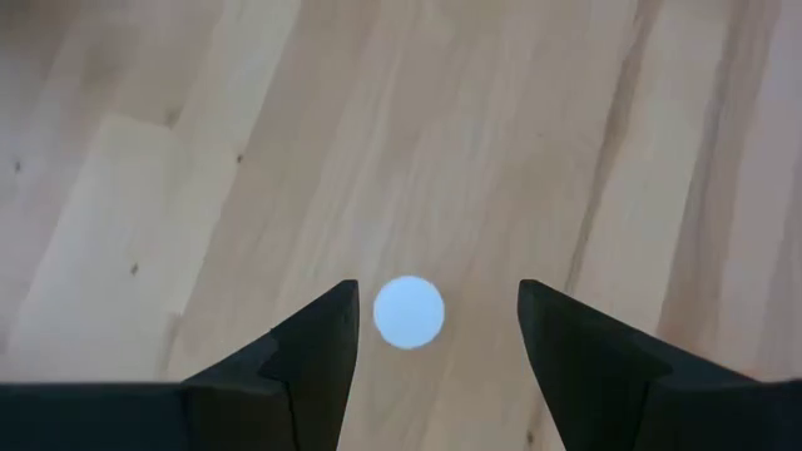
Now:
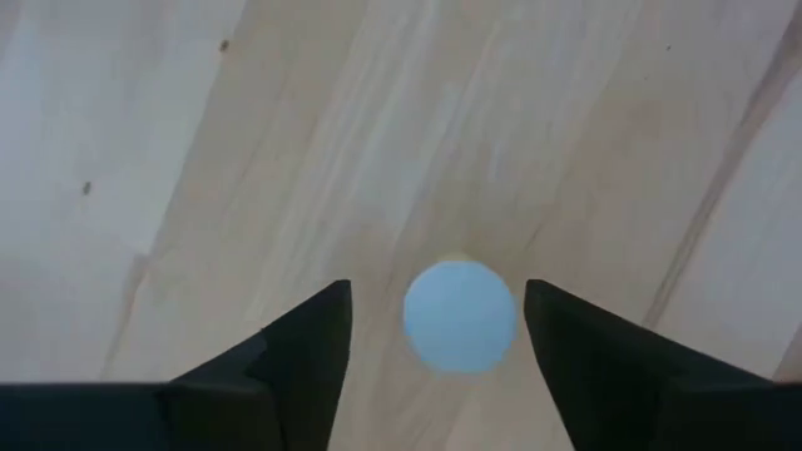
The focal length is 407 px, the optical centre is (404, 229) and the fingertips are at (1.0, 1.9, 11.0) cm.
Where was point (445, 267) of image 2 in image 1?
[399, 284]
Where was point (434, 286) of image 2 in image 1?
[397, 300]
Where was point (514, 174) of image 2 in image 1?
[449, 225]
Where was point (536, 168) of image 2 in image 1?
[463, 219]
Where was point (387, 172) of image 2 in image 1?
[359, 236]
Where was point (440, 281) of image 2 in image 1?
[400, 296]
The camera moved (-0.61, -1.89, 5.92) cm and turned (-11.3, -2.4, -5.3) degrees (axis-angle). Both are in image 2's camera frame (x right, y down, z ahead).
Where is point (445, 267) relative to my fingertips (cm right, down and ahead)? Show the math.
Same point in image 1: (399, 284)
Lens distortion: small
With the camera's turn undone = (399, 284) rotated by (11.3, 2.4, 5.3) degrees = (415, 204)
Shift in y = 204 - 267 = -63 px
Pixels from centre = 204 - 229 = -25 px
Depth = (focal length * move down - pixels from centre * move ahead) / shift = (407 * (-1.89) - (-25) * 5.92) / (-63) = (-769.23 - (-148)) / (-63) = -621.23 / (-63) = 9.9 cm
Right of the camera = (x - centre x) * depth / focal length = (445 - 404) * 9.9 / 407 = 1.0 cm
Down from the camera = (y - centre y) * depth / focal length = (267 - 229) * 9.9 / 407 = 0.9 cm
From the fingertips = (right, down, depth) - fingertips = (1.0, 0.9, 9.9) - (1.0, 1.9, 11.0) = (0.0, -1.0, -1.1) cm
Would the fingertips close on that exact spot? maybe
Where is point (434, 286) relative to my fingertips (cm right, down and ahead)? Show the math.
Same point in image 1: (397, 300)
Lens distortion: small
With the camera's turn undone = (397, 300) rotated by (11.3, 2.4, 5.3) degrees = (411, 219)
Shift in y = 219 - 286 = -67 px
Pixels from centre = 219 - 229 = -10 px
Depth = (focal length * move down - pixels from centre * move ahead) / shift = (407 * (-1.89) - (-10) * 5.92) / (-67) = (-769.23 - (-59.2)) / (-67) = -710.03 / (-67) = 10.6 cm
Right of the camera = (x - centre x) * depth / focal length = (434 - 404) * 10.6 / 407 = 0.8 cm
Down from the camera = (y - centre y) * depth / focal length = (286 - 229) * 10.6 / 407 = 1.5 cm
From the fingertips = (right, down, depth) - fingertips = (0.8, 1.5, 10.6) - (1.0, 1.9, 11.0) = (-0.2, -0.4, -0.4) cm
Would the fingertips close on that exact spot? yes
